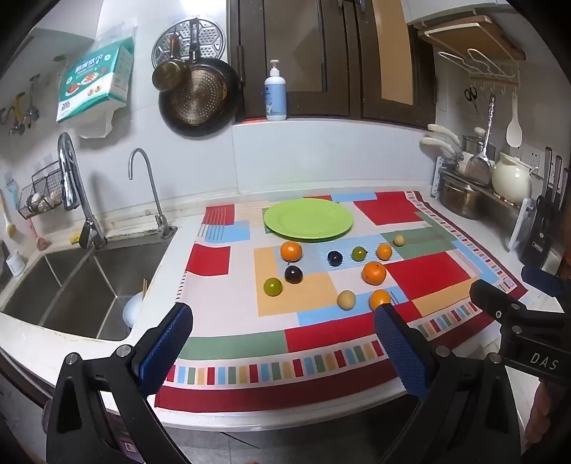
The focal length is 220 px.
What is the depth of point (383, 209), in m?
0.594
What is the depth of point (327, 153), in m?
0.601
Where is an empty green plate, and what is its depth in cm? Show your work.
Location: (309, 218)
Edge pixels: (263, 219), (354, 219)
Size in pixels = 354 − 263 = 91 px
Physical size ≈ 21.7 cm
Distance from the camera = focal length × physical size ÷ size in pixels = 220 × 21.7 ÷ 91 = 52.5 cm
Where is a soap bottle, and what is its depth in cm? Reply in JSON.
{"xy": [276, 93], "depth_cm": 49.1}
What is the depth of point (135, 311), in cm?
45.4
